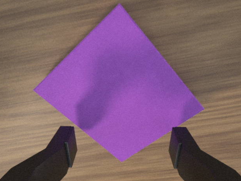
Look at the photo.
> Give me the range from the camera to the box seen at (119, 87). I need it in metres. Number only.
0.127
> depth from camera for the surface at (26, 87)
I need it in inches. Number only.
5.9
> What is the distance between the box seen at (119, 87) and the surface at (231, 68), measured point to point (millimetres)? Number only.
92
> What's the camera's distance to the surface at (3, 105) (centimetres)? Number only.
15.8
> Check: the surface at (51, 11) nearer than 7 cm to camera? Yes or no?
No
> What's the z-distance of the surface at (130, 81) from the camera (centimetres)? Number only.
12.5
